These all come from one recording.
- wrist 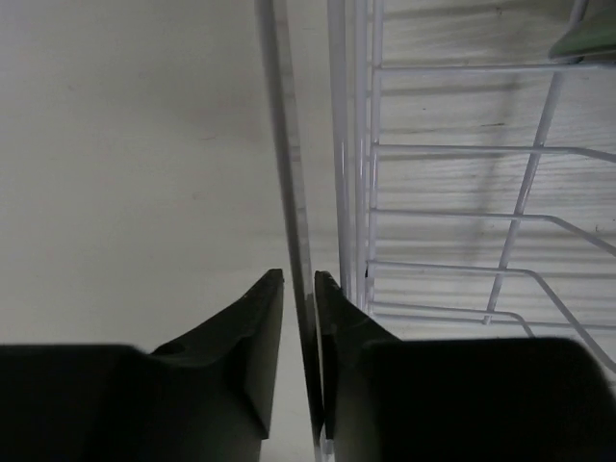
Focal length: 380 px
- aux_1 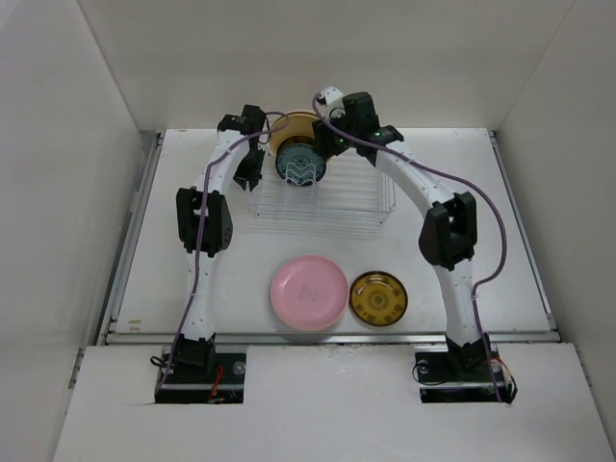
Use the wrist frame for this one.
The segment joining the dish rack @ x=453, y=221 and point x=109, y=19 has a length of one hundred eighty-six millimetres.
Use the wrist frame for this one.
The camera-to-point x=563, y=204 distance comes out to one hundred eighty-four millimetres.
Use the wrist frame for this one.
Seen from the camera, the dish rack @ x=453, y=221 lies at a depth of one hundred ninety-eight millimetres.
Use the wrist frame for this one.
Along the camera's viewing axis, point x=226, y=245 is two hundred twenty-eight millimetres out.
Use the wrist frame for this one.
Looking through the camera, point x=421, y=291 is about two hundred thirty millimetres away.
